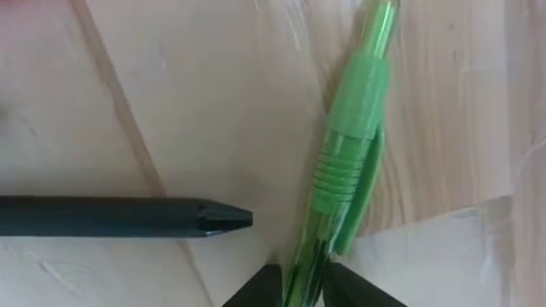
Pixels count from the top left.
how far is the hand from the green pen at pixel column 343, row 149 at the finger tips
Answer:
about 39 mm
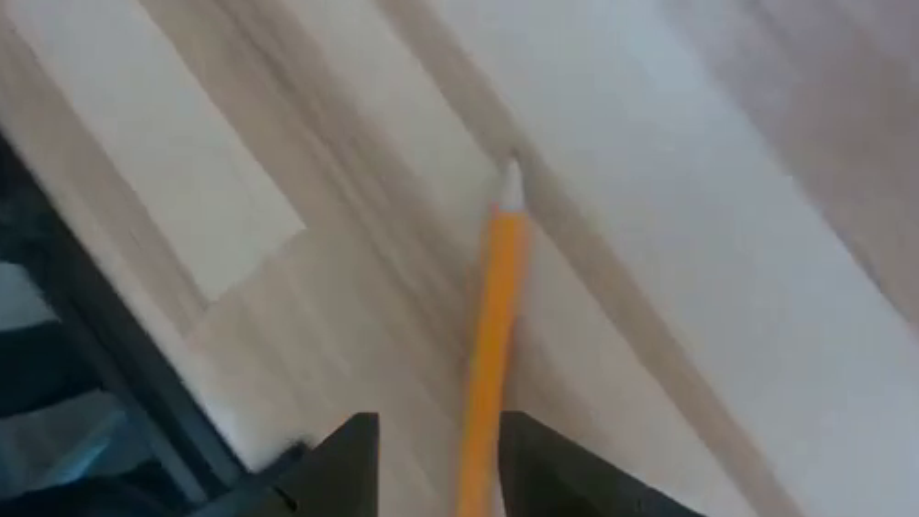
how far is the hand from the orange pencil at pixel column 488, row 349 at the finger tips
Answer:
about 35 mm
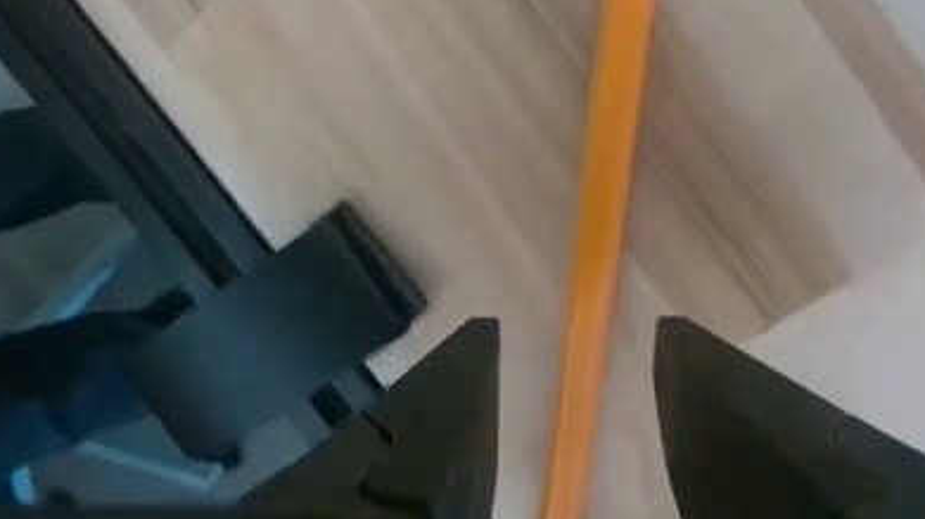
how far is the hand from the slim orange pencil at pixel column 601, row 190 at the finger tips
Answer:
about 28 mm
